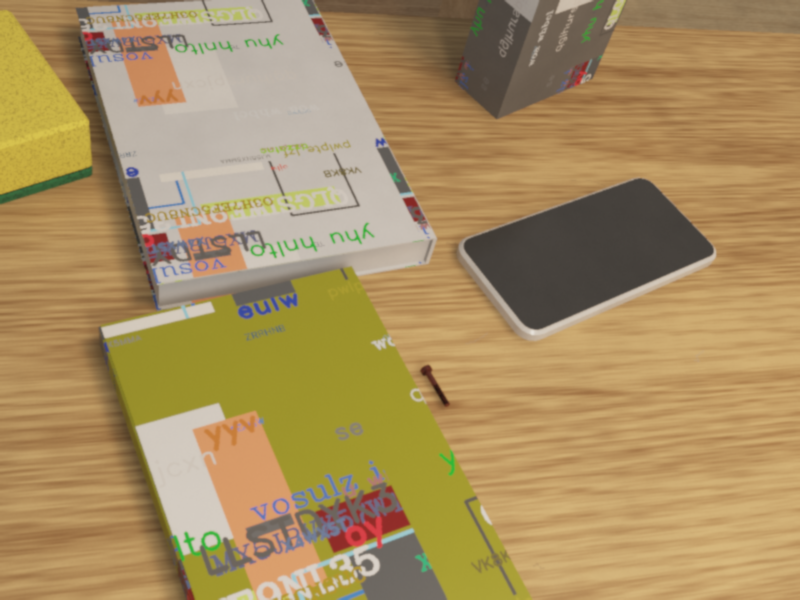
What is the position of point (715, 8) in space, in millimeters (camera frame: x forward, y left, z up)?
(1481, -498, 460)

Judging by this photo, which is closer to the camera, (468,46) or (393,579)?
(393,579)

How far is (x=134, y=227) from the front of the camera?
0.471m

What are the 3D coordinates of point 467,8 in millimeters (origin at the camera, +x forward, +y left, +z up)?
(1683, -121, 523)

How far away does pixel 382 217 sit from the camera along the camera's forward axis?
48.2 centimetres

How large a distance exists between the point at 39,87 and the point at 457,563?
0.306 m

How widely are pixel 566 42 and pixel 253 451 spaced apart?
1.070ft

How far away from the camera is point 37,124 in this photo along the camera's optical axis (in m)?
0.451

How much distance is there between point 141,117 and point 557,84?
26.4 centimetres

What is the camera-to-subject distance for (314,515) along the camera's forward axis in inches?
14.91

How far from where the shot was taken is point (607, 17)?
58.1cm

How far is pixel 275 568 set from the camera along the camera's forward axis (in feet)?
1.187

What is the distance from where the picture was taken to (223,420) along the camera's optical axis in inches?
15.65

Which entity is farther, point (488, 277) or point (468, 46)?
point (468, 46)

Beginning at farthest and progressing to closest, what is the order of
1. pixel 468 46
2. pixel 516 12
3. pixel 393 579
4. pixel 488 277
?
pixel 468 46 → pixel 516 12 → pixel 488 277 → pixel 393 579

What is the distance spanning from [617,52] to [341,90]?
0.226m

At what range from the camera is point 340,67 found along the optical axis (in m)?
0.551
